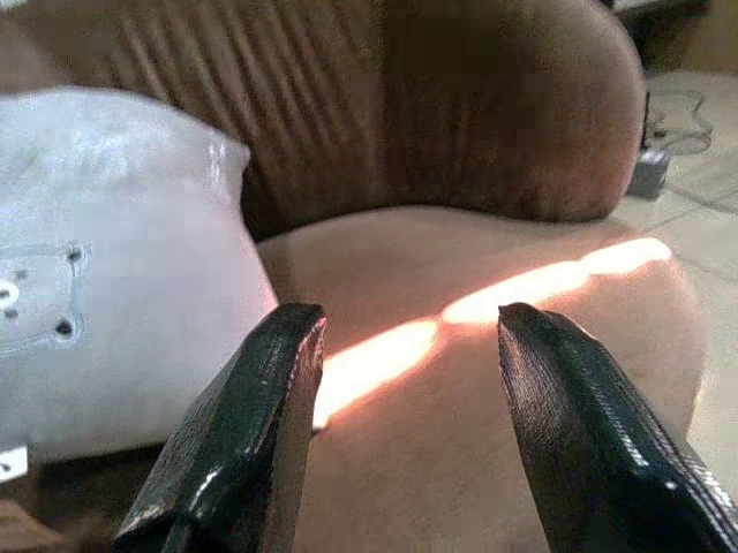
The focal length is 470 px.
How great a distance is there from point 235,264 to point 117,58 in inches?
15.87

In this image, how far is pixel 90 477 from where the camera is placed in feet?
1.146

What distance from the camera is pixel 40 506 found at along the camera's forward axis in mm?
348

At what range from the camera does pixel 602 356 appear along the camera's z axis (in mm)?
75

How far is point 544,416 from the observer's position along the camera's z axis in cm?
7.9

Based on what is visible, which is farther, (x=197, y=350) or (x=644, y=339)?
(x=644, y=339)

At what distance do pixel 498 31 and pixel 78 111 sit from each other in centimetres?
46.0

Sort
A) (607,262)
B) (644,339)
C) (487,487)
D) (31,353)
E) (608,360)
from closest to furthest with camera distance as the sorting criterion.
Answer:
1. (608,360)
2. (31,353)
3. (487,487)
4. (644,339)
5. (607,262)

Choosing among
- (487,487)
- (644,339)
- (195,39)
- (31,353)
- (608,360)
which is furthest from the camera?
(195,39)

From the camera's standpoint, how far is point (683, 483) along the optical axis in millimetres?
57

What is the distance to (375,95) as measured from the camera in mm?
649

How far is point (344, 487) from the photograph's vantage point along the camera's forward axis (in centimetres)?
31.9

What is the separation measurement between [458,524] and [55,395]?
0.256m

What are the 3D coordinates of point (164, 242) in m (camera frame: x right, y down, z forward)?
(-0.147, -0.024, 0.332)

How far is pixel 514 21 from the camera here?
0.546 m

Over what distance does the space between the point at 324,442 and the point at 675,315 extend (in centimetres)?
35.2

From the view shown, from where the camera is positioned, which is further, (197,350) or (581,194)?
(581,194)

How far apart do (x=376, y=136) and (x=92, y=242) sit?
44.2cm

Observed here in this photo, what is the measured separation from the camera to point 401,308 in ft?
1.488

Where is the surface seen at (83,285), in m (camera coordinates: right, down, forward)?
(-0.177, 0.005, 0.287)

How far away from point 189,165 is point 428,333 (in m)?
0.270

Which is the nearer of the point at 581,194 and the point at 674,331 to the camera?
the point at 674,331

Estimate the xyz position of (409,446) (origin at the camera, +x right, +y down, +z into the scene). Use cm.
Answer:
(2.6, 12.1, 33.7)
